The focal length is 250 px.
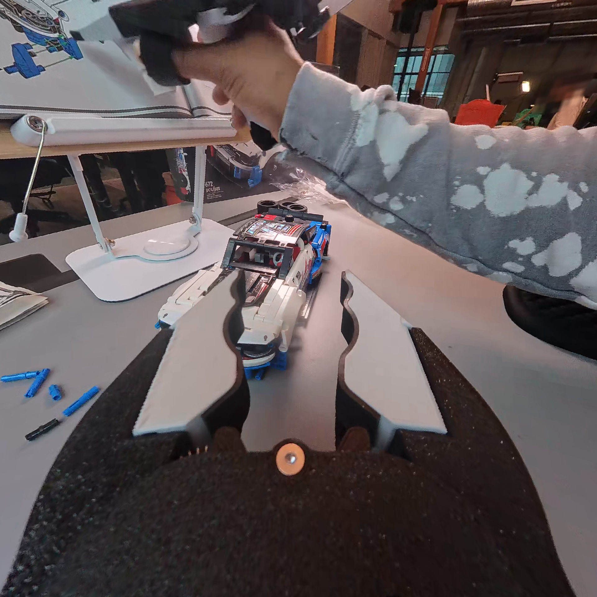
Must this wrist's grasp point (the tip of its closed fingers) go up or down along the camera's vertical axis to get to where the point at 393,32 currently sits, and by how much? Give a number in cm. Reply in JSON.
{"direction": "up", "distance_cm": 515.1}

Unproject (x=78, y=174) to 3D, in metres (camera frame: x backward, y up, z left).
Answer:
(-0.260, 0.129, 0.228)

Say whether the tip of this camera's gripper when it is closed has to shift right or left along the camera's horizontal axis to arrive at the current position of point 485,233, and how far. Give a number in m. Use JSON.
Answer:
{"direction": "right", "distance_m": 0.148}

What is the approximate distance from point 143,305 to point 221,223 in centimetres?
25.1

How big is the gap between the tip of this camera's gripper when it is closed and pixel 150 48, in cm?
20.0

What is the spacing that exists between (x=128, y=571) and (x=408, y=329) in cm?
9.1

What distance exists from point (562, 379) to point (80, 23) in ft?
1.629

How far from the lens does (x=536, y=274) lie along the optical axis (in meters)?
0.203

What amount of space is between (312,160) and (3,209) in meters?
3.404

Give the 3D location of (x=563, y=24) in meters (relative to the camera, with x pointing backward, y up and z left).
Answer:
(-4.254, 4.656, -4.503)

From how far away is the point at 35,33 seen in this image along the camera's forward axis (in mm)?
195

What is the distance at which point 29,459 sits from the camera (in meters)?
0.159

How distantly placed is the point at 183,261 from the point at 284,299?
0.206 meters

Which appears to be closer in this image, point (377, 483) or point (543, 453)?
point (377, 483)

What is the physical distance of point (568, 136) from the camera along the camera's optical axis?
175mm

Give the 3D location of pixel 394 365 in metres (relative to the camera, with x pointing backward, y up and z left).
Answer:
(-0.078, -0.021, -0.030)

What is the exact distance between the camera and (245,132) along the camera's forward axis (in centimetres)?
34.1

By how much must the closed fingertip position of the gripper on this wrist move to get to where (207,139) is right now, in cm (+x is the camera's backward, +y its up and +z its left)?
(-15.8, 18.3, 11.3)

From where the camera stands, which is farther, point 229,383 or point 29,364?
point 29,364

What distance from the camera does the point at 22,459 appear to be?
0.519 ft

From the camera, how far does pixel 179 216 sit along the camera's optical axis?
0.492m

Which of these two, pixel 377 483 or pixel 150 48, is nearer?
pixel 377 483

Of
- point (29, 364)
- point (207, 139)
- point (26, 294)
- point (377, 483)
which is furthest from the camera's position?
point (207, 139)

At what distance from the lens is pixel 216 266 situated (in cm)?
26.6

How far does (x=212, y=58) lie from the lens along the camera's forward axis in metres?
0.186

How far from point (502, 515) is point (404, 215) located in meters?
0.205

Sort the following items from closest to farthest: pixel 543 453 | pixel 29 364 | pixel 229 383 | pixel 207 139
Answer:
1. pixel 229 383
2. pixel 543 453
3. pixel 29 364
4. pixel 207 139
